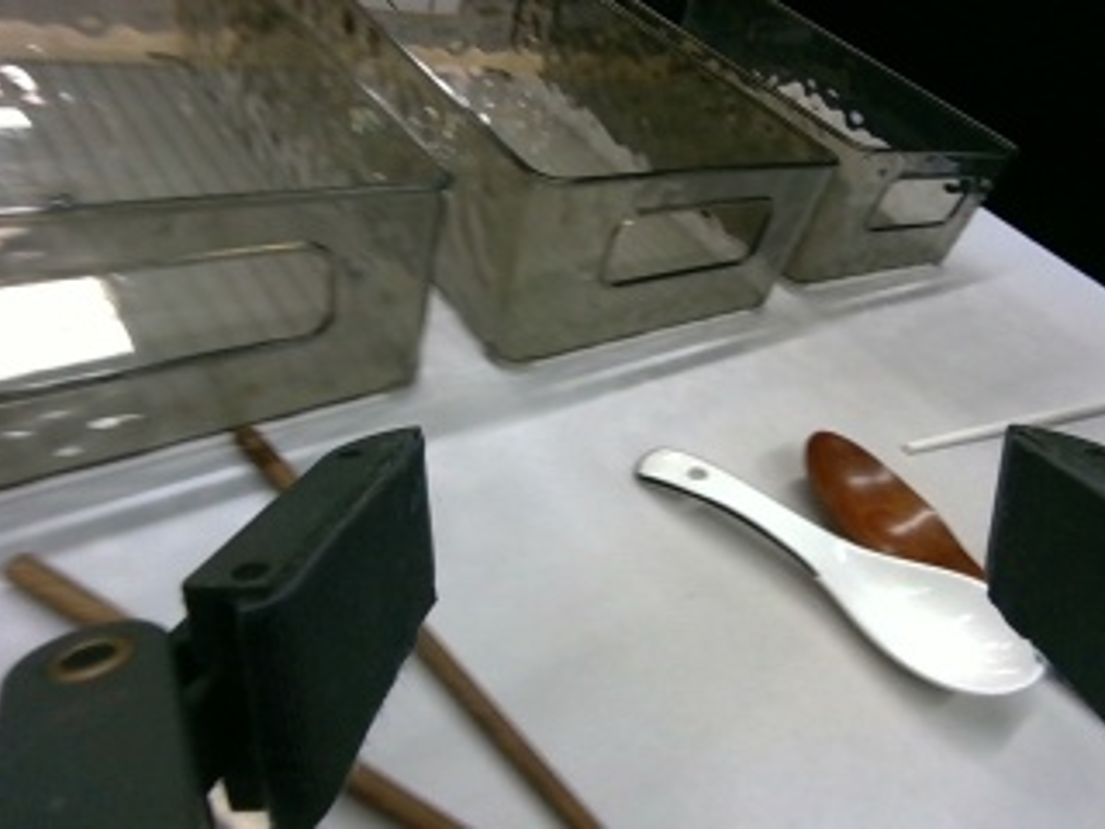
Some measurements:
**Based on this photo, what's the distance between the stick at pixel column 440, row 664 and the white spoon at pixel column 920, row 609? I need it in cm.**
about 14.3 centimetres

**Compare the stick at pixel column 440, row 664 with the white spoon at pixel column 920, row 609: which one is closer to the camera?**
the stick

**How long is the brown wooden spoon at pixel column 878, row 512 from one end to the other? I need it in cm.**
about 5.8 centimetres

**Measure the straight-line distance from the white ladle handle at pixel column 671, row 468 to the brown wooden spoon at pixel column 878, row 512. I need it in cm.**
about 7.1 centimetres

